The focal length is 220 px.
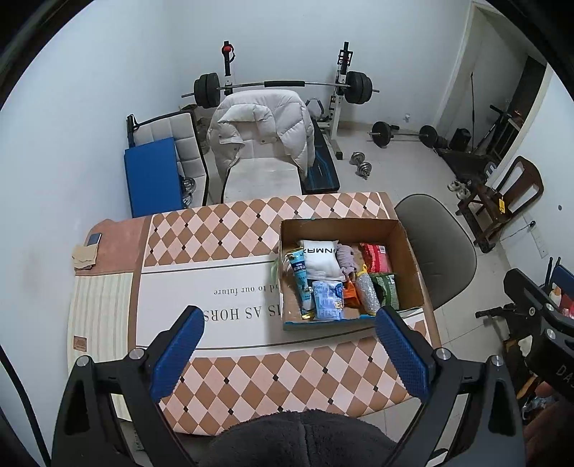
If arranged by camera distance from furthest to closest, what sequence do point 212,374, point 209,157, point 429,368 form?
point 209,157
point 212,374
point 429,368

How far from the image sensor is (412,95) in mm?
1817

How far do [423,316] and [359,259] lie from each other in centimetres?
25.9

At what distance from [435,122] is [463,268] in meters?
2.649

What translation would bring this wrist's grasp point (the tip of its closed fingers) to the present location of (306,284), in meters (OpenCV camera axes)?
(0.043, 0.066, 0.381)

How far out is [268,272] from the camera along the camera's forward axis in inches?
22.97

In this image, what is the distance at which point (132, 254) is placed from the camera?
0.585m

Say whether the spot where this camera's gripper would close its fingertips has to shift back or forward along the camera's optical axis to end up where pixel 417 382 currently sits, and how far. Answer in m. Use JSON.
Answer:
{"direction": "back", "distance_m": 0.067}

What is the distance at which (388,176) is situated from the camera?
1.864 metres

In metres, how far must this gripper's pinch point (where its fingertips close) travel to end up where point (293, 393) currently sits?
0.431

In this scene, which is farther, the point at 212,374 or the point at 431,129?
the point at 431,129

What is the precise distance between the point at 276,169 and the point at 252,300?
88.9cm

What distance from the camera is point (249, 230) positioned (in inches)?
25.49

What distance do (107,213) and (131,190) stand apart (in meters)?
0.222

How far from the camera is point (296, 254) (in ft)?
1.741

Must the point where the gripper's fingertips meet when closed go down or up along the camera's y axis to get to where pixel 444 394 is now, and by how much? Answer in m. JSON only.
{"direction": "down", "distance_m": 0.018}

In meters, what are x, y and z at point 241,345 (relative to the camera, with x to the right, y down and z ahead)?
(-0.114, 0.249, 0.479)

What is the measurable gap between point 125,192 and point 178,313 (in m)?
0.823

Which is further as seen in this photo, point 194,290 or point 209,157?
point 209,157

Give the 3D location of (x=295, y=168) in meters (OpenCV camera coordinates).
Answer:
(0.039, -0.424, 1.231)

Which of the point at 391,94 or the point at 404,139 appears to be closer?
the point at 391,94

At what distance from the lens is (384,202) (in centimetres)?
73.2

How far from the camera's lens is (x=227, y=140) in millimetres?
1100

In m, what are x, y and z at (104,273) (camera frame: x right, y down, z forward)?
(-0.620, 0.109, 0.540)

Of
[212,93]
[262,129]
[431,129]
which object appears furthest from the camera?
[431,129]

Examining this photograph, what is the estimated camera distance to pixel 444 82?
1.572 meters

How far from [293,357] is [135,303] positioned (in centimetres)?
46.8
